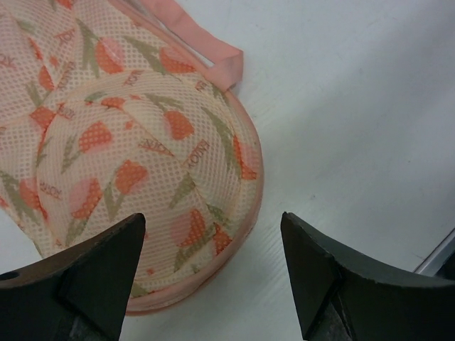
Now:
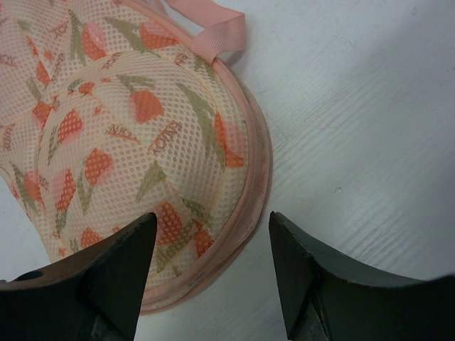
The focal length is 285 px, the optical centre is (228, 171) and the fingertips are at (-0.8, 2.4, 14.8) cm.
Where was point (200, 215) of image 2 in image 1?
[220, 219]
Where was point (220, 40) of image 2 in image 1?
[229, 72]
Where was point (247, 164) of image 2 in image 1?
[258, 177]
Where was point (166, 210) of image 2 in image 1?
[194, 216]
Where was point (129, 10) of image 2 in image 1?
[149, 33]
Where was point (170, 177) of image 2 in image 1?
[200, 187]
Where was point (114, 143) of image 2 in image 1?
[150, 156]
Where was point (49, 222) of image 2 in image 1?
[52, 230]
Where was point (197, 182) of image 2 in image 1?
[221, 192]
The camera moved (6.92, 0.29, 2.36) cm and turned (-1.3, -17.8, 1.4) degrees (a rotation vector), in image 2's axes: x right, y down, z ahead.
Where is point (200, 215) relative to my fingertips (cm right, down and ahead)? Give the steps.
Match in image 1: (220, 219)
Lens distortion: small
Corrected for the turn = (220, 219) rotated by (1.3, 17.8, -1.4) degrees = (312, 213)
Disparity in x = 312 - 200 = 112 px
Pixels from centre = 312 - 228 = 84 px
Depth = (focal length × move right - pixels from centre × move ahead) / disparity = (285 × 6.92 - 84 × 2.36) / 112 = (1972.2 - 198.24) / 112 = 1773.96 / 112 = 15.8 cm
Right of the camera = (x - centre x) × depth / focal length = (200 - 228) × 15.8 / 285 = -1.6 cm
Down from the camera = (y - centre y) × depth / focal length = (215 - 171) × 15.8 / 285 = 2.4 cm
Offset = (right, down, depth) - fingertips = (-1.6, 2.4, 15.8) - (-0.8, 2.4, 14.8) = (-0.8, 0.0, 1.0) cm
Between the fingers? maybe
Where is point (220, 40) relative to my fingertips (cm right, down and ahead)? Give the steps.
Match in image 1: (229, 72)
Lens distortion: small
Corrected for the turn = (229, 72) rotated by (1.3, 17.8, -1.4) degrees = (318, 58)
Disparity in x = 318 - 220 = 98 px
Pixels from centre = 318 - 228 = 90 px
Depth = (focal length × move right - pixels from centre × move ahead) / disparity = (285 × 6.92 - 90 × 2.36) / 98 = (1972.2 - 212.4) / 98 = 1759.8 / 98 = 18.0 cm
Right of the camera = (x - centre x) × depth / focal length = (220 - 228) × 18.0 / 285 = -0.5 cm
Down from the camera = (y - centre y) × depth / focal length = (40 - 171) × 18.0 / 285 = -8.3 cm
Offset = (right, down, depth) - fingertips = (-0.5, -8.3, 18.0) - (-0.8, 2.4, 14.8) = (0.3, -10.7, 3.2) cm
Between the fingers? no
